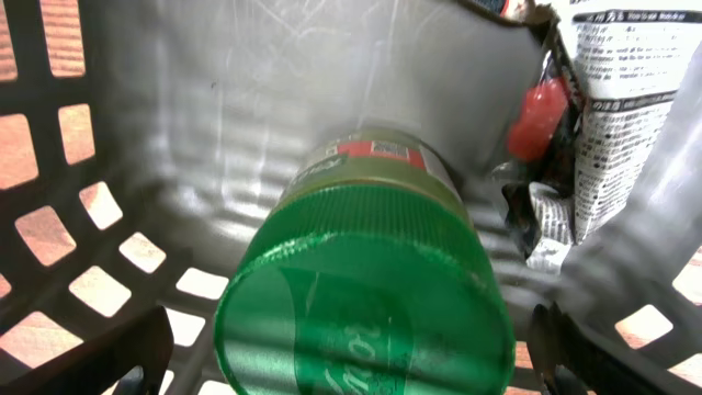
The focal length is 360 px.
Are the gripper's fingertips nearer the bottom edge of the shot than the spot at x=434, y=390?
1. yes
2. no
2

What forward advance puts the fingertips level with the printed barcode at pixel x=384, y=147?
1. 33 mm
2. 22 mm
1

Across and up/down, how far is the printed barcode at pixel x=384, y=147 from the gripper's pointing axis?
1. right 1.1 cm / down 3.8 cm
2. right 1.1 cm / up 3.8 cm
2

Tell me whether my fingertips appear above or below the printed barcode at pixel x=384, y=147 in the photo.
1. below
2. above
1

